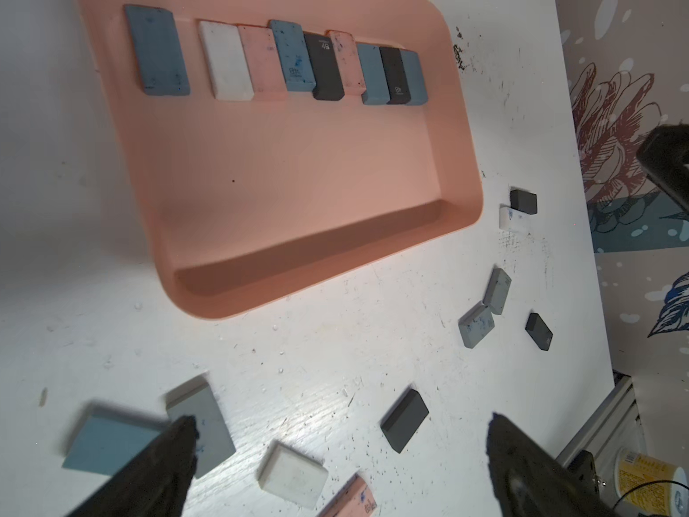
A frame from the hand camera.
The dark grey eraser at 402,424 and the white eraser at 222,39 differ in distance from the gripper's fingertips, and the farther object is the white eraser.
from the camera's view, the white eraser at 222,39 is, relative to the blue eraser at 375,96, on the left.
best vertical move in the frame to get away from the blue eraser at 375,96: down
